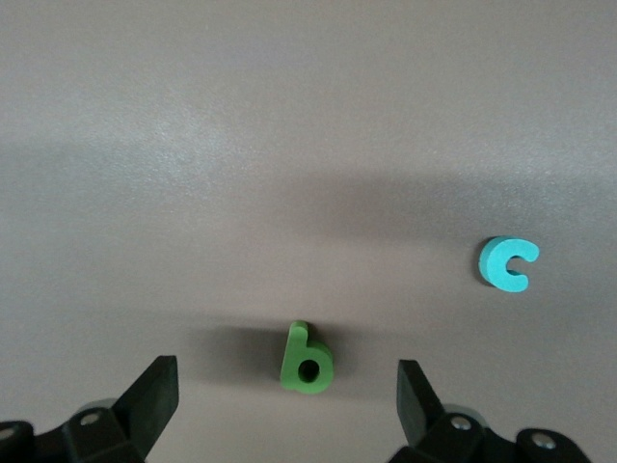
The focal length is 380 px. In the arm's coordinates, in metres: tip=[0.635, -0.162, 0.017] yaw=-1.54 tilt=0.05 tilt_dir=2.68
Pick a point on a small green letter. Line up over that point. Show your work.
Small green letter: at (307, 370)
Going straight down, the gripper lands at: (290, 363)
Error right in the image ≈ 0.007 m
Error up in the image ≈ -0.007 m
Image right, in the arm's axes = (cos(yaw), sin(yaw)) = (cos(-1.54), sin(-1.54)) = (0.031, -1.000)
Image up, in the arm's axes = (-sin(yaw), cos(yaw)) = (1.000, 0.031)
Move = error right × image right + error up × image up = 0.007 × (0.031, -1.000) + (-0.007) × (1.000, 0.031) = (-0.007, -0.007) m
New position = tip + move = (0.635, -0.162) + (-0.007, -0.007) = (0.628, -0.169) m
Length of the move = √((-0.007)² + (-0.007)²) = 0.010 m
Lined up before moving (within 0.02 m)? 0.010 < 0.02, so yes
